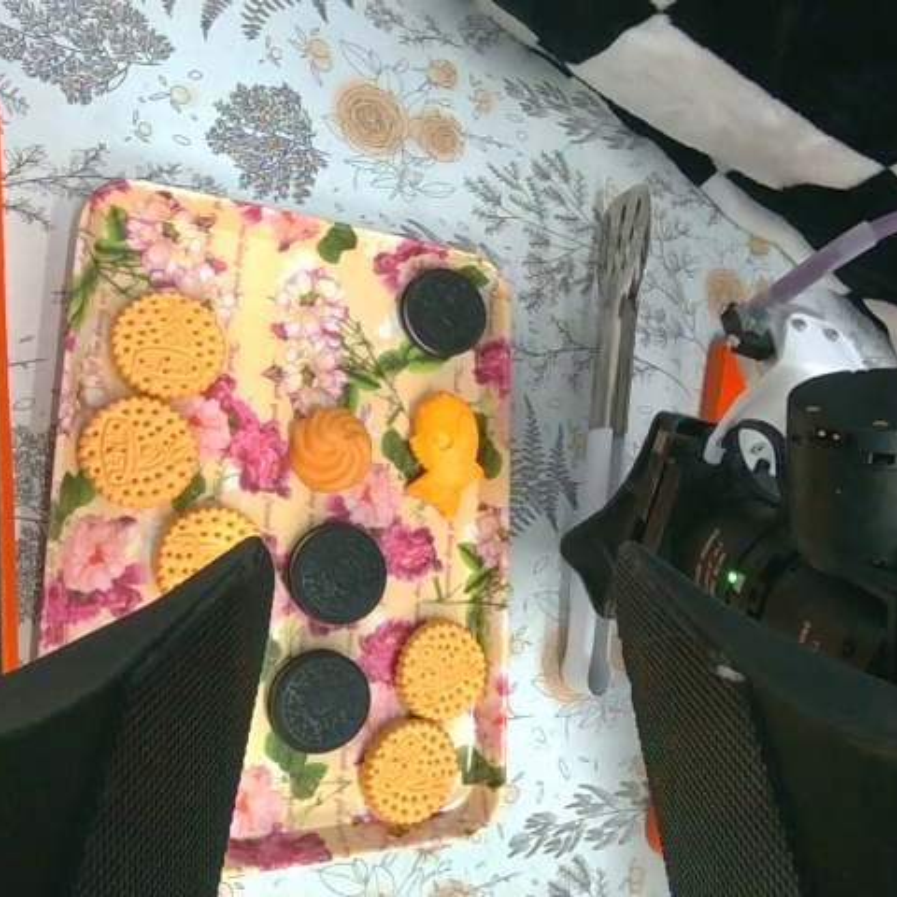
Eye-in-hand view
From the camera's view, which side of the gripper is the black cookie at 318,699 on, right or left?
A: left
B: right
A: left
Is the floral tray at 298,279 most distant from the left or right edge of the photo?
A: left
B: right
B: right
